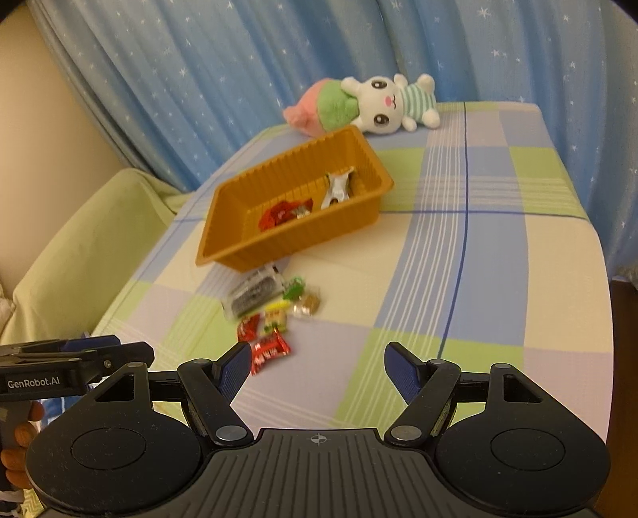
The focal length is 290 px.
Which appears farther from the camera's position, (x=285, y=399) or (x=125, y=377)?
(x=285, y=399)

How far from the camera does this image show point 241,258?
39.6cm

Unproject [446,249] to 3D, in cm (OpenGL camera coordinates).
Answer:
(14.5, 3.0, -31.5)

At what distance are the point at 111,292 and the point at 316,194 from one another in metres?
1.253

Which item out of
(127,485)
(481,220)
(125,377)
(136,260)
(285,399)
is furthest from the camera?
(136,260)

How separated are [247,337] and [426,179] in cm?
33.0

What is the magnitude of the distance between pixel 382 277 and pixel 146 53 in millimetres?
1260

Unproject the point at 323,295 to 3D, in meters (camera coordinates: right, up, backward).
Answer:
(0.007, -0.022, -0.344)

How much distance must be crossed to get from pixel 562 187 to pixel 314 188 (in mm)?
396

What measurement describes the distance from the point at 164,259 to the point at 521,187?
2.124ft

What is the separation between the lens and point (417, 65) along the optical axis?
1.872 feet

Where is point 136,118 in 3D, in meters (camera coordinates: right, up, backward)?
(-0.873, 0.757, -1.094)

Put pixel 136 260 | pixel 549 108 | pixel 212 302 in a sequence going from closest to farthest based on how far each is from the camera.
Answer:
pixel 212 302 < pixel 549 108 < pixel 136 260

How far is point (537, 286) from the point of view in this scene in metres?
0.237

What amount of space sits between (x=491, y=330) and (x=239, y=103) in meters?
1.021

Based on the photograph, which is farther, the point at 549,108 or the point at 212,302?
the point at 549,108

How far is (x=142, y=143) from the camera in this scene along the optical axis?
3.956 feet

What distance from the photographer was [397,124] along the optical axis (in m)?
0.519

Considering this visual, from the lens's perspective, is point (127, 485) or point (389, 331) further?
point (389, 331)

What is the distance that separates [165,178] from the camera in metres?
1.372

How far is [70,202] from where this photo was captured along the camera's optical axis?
1.151 metres

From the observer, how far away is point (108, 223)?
1.157 metres

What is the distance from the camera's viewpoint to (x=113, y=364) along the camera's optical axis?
15.2 centimetres
